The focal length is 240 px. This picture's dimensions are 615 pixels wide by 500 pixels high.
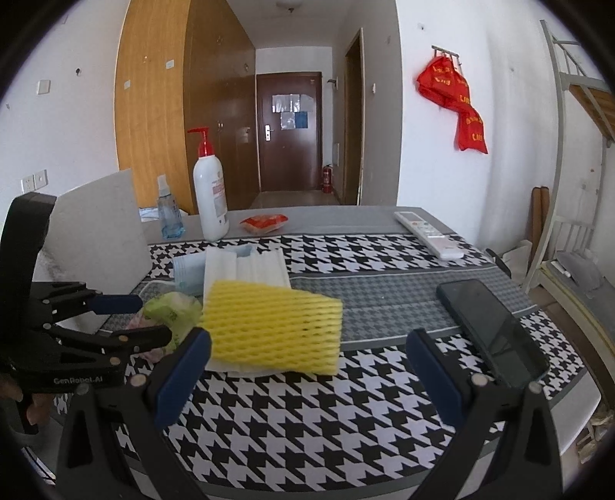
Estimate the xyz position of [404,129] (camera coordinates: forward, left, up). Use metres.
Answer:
(1.078, -0.540, 0.736)

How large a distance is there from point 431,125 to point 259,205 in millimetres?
2483

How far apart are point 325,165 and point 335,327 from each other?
3.82 metres

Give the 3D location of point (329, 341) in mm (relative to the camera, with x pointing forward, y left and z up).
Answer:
(172, -17, -61)

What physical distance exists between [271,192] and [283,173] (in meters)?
0.36

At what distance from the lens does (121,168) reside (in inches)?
46.17

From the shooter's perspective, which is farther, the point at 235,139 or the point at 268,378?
the point at 235,139

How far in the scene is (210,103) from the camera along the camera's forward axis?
142.1 cm

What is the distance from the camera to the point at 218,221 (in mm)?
385

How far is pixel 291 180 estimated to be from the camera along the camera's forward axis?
3744 mm

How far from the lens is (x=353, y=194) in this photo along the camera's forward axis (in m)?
2.76

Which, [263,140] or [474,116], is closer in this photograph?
[474,116]

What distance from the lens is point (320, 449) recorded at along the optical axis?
0.12 m

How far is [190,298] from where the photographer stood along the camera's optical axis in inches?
7.30

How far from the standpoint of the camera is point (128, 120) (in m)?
1.01

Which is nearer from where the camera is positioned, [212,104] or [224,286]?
[224,286]

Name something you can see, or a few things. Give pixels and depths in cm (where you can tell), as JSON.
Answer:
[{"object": "black phone", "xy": [492, 331], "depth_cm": 17.5}, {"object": "green tissue pack", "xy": [173, 312], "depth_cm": 17.2}, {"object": "yellow foam net", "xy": [273, 331]}, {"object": "white remote", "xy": [427, 233], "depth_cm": 36.1}, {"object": "white ribbed foam sheet", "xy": [246, 265], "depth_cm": 22.2}, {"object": "blue face mask", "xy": [188, 269], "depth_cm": 20.3}]

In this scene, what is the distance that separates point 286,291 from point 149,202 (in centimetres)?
162.5
